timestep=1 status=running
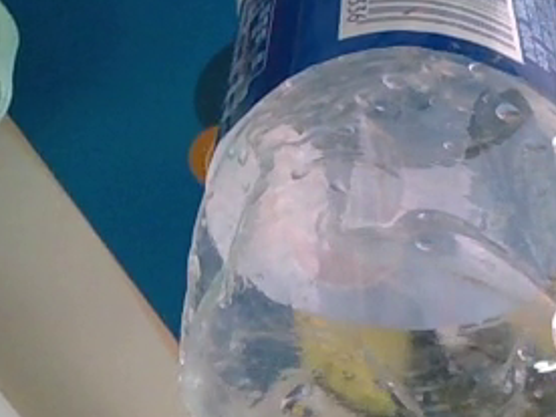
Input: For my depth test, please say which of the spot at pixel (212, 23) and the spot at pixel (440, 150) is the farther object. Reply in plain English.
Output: Of the two, the spot at pixel (212, 23) and the spot at pixel (440, 150), the farther is the spot at pixel (212, 23).
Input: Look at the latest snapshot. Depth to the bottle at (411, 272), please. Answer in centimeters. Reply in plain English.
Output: The range from the camera to the bottle at (411, 272) is 8.0 cm.
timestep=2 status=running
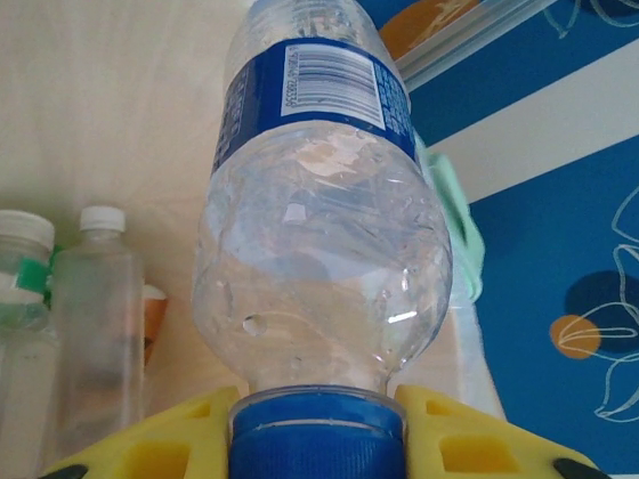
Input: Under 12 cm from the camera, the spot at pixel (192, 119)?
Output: nope
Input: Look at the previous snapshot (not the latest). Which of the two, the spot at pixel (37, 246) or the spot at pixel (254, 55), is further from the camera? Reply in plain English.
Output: Depth comparison of the spot at pixel (37, 246) and the spot at pixel (254, 55): the farther is the spot at pixel (37, 246).
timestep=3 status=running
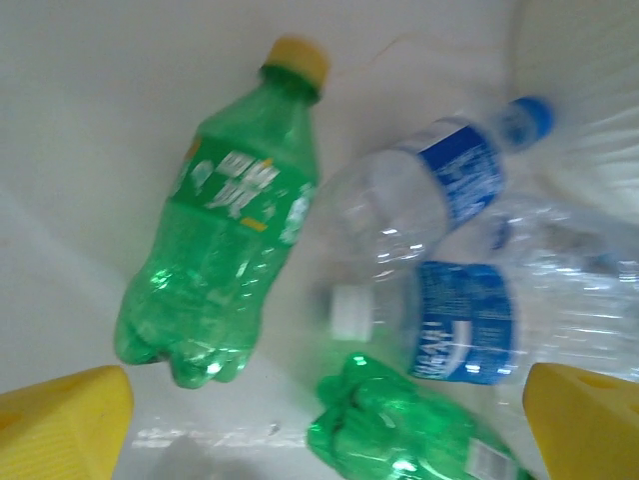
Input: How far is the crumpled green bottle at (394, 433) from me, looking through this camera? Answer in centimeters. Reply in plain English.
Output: From the viewpoint of this photo, the crumpled green bottle at (394, 433) is 18.1 cm away.
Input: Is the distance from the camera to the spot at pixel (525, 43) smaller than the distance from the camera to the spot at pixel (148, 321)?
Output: nope
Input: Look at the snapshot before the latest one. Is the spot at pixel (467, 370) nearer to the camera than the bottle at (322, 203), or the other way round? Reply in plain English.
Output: Comparing the bottle at (322, 203) with the spot at pixel (467, 370), the nearer to the camera is the bottle at (322, 203).
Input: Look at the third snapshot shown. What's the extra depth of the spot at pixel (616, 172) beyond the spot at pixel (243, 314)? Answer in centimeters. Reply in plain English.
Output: The spot at pixel (616, 172) sits deeper in the scene than the spot at pixel (243, 314), by 6.7 cm.
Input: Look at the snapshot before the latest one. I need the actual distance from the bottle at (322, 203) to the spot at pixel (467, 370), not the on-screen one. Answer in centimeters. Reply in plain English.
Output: The distance of the bottle at (322, 203) from the spot at pixel (467, 370) is about 17.6 cm.
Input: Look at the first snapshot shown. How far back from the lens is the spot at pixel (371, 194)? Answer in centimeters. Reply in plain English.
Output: The image puts the spot at pixel (371, 194) at a depth of 8.6 cm.
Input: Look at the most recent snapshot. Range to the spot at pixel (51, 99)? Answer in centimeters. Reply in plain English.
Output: The spot at pixel (51, 99) sits 18.6 cm from the camera.
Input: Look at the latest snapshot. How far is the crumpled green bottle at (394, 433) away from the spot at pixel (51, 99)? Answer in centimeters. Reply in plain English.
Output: Between the crumpled green bottle at (394, 433) and the spot at pixel (51, 99), the distance is 22.6 cm.
